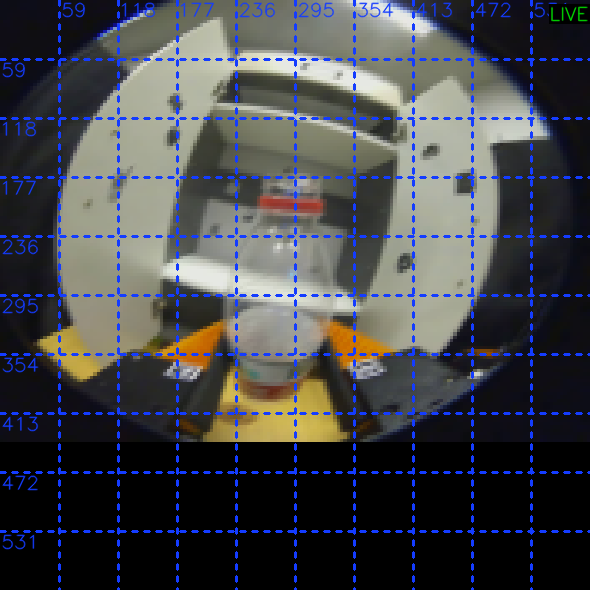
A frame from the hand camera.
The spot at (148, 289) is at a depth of 27.9cm.
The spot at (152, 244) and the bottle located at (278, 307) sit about 32.2cm from each other.
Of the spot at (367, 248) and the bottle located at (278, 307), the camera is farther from the spot at (367, 248).
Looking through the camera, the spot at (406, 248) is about 33.3cm away.
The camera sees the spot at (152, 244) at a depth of 28.5cm.
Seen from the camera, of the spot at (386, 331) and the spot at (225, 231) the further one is the spot at (225, 231).
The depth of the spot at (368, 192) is 57.0cm.
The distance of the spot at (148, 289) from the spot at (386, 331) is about 46.7cm.
